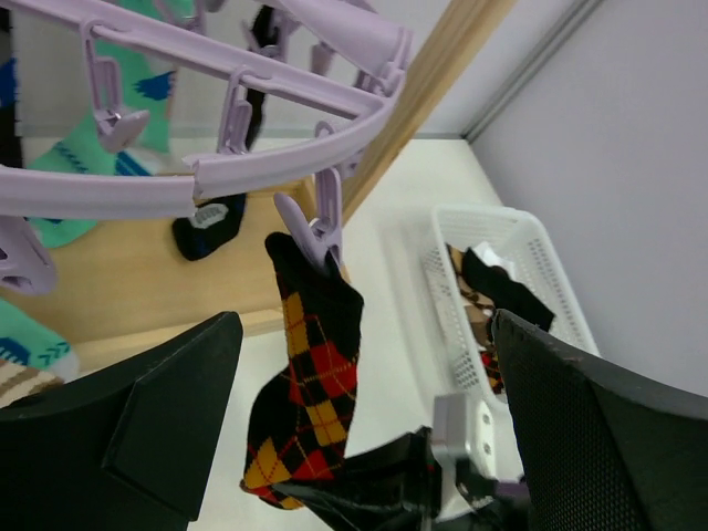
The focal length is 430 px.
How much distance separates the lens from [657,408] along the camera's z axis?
0.067 meters

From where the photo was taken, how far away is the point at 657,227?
767mm

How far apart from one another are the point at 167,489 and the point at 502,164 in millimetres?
1037

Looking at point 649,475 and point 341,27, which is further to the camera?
point 341,27

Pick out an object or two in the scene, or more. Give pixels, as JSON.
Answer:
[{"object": "teal sock", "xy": [66, 166]}, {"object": "pale lilac plastic ring hanger", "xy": [166, 190]}]

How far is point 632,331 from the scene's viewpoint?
0.830 m

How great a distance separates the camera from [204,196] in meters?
0.163

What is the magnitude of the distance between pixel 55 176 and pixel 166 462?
0.098 metres

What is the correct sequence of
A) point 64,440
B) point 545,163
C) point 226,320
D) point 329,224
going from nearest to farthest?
point 64,440
point 226,320
point 329,224
point 545,163

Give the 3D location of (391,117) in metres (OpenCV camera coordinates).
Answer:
(0.033, -0.158, 0.458)

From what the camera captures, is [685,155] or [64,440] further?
[685,155]

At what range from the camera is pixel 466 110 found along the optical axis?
0.986 m

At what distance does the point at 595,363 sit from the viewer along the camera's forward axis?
0.097m

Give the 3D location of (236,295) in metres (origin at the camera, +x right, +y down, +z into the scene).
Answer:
(-0.171, 0.041, 0.597)

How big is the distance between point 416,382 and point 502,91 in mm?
686

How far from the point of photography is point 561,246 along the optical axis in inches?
36.43

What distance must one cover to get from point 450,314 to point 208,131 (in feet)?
1.629

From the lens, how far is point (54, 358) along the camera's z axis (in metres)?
0.414
